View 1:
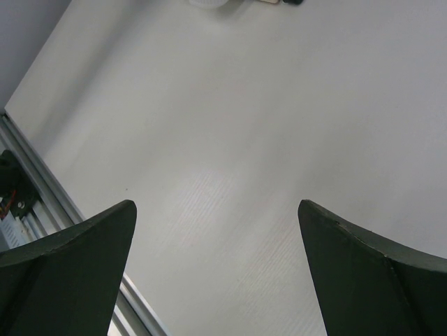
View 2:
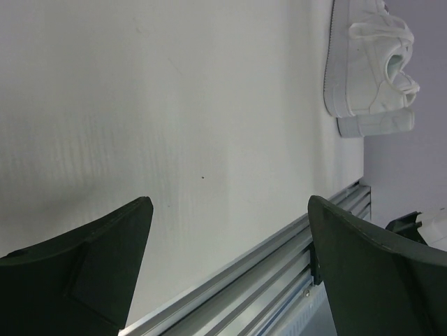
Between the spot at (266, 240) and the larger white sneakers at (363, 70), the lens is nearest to the spot at (266, 240).
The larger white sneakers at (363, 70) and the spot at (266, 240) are 297 millimeters apart.
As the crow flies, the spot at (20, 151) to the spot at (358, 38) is 465 millimeters.
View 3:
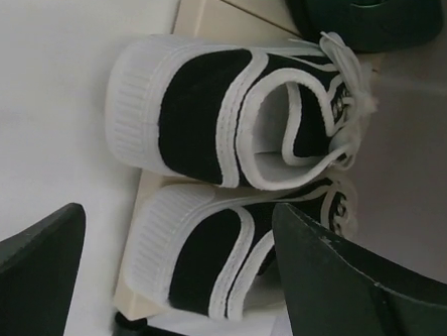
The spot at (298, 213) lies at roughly 131 millimeters from the camera.
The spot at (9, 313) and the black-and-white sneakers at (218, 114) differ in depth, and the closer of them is the spot at (9, 313).
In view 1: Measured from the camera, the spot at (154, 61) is 494 millimeters away.
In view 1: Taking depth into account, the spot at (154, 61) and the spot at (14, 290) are 492 millimeters apart.
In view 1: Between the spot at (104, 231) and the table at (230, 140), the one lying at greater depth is the table at (230, 140).
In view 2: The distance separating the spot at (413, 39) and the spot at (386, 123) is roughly 132 millimeters.
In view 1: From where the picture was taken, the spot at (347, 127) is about 314 millimeters away.
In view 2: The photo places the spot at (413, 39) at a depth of 416 millimeters.
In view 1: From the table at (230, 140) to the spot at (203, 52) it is 169 millimeters.
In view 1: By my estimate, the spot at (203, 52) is 445 millimeters from the camera.
